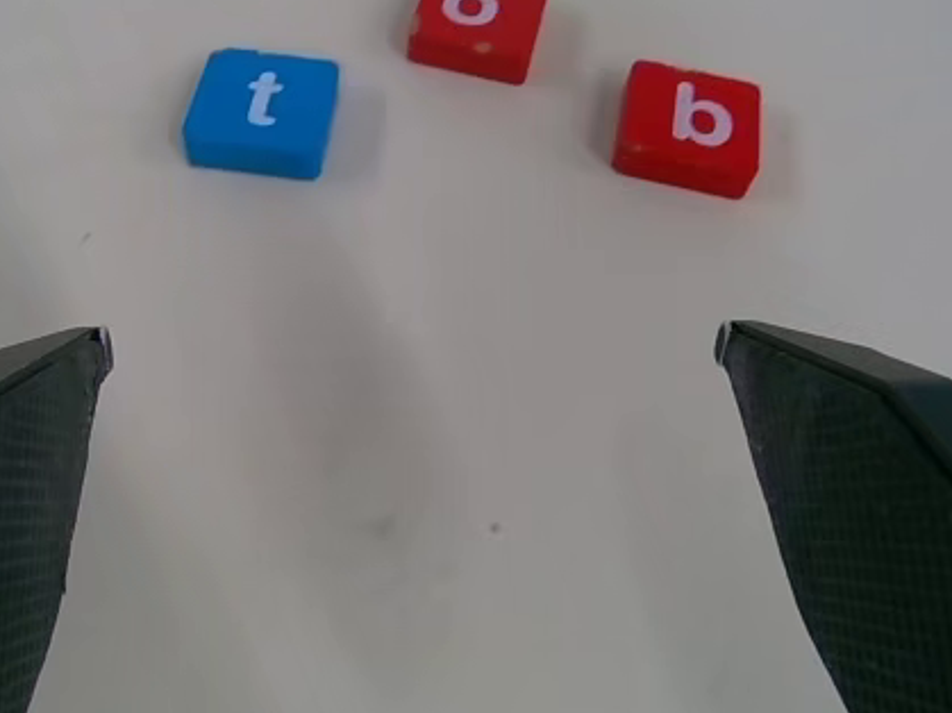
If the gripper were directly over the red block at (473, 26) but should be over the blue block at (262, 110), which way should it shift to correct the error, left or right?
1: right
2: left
2
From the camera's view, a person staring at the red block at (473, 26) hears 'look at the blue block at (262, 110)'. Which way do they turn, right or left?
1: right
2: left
2
